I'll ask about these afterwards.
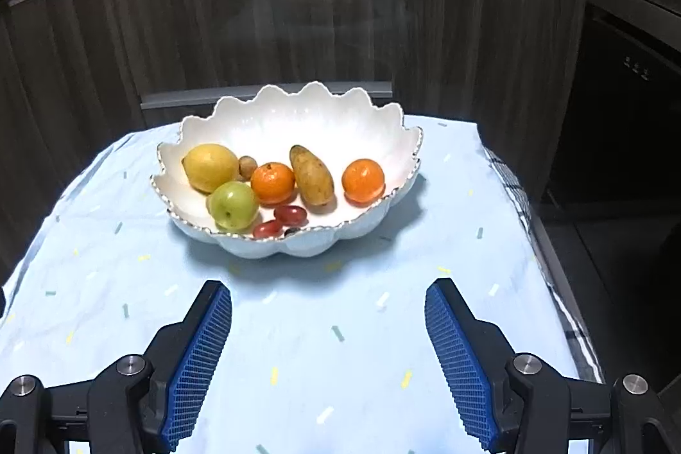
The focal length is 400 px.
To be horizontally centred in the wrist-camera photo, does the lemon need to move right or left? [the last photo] right
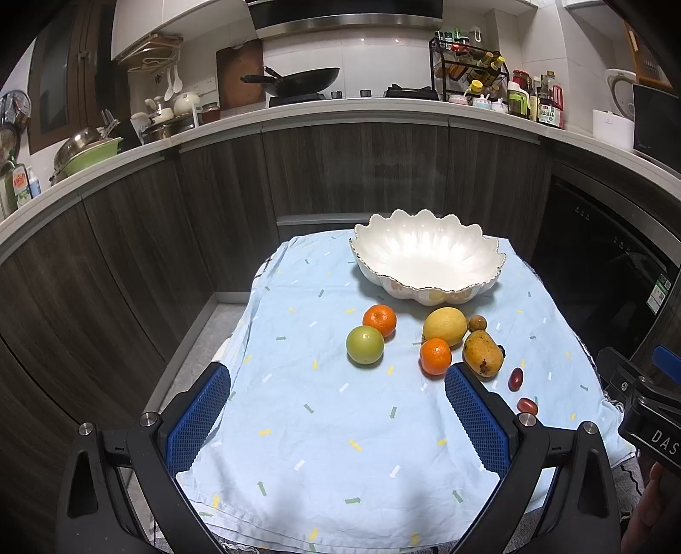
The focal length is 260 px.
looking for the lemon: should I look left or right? right
